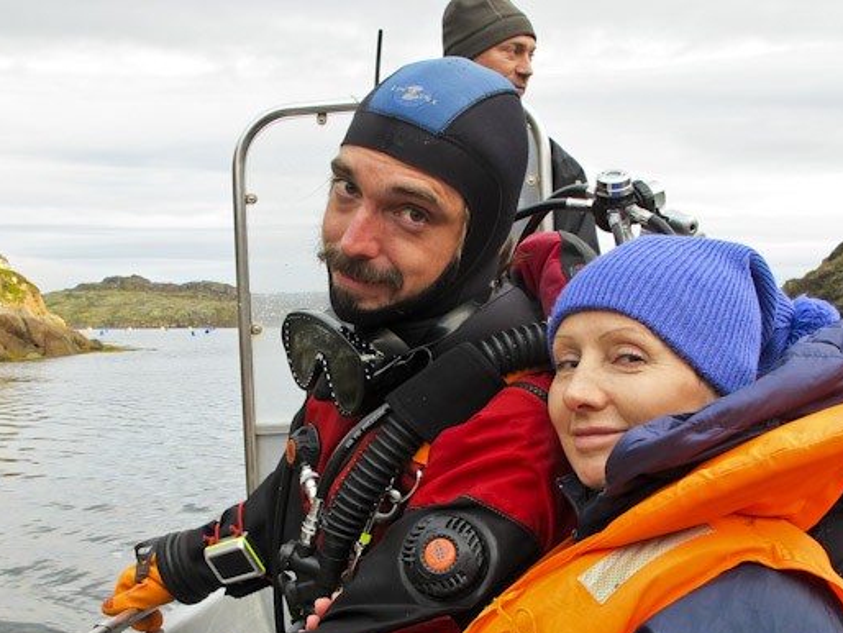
<question>I'd like the distance from the camera to the black inflator hose at pixel <412, 437>. Answer in a sentence.</question>
<answer>It's about 1.41 m away.</answer>
<question>I'd like the distance from the camera to the blue knit beanie. Answer in a sentence.</question>
<answer>It's about 1.13 m away.</answer>
<question>I'd like the distance from the camera to the spot at pixel <478, 556>. Answer in a sentence.</question>
<answer>It's about 1.23 m away.</answer>
